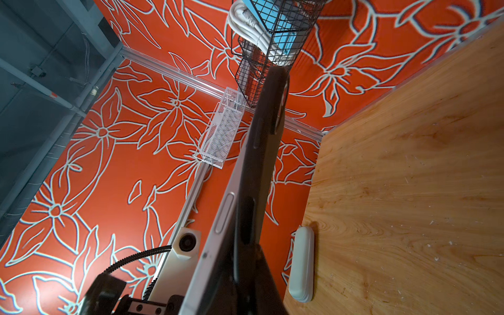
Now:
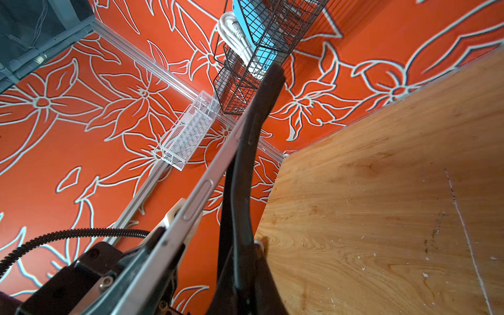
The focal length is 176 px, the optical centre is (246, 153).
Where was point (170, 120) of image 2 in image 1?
[203, 123]
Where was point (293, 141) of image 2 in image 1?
[331, 116]
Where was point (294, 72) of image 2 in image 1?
[321, 42]
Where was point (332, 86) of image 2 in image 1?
[371, 45]
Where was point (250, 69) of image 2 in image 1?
[270, 58]
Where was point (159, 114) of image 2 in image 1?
[192, 119]
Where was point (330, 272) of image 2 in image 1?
[393, 261]
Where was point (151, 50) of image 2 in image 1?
[174, 60]
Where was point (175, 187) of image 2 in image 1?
[218, 185]
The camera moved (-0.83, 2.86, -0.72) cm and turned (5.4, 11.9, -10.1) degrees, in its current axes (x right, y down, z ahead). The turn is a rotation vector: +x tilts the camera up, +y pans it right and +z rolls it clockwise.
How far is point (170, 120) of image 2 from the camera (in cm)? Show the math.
In image 1: (203, 123)
Lens distortion: small
With the camera's turn undone = (203, 123) rotated by (-5.4, -11.9, 10.1) degrees = (168, 127)
Disparity in y = 127 − 120 = 7 px, too small to triangulate
Depth ≈ 73.2 cm
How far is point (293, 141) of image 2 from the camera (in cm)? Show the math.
In image 1: (331, 116)
Lens distortion: small
With the camera's turn undone = (331, 116) rotated by (-5.4, -11.9, 10.1) degrees = (292, 146)
Disparity in y = 146 − 141 = 5 px, too small to triangulate
Depth ≈ 74.4 cm
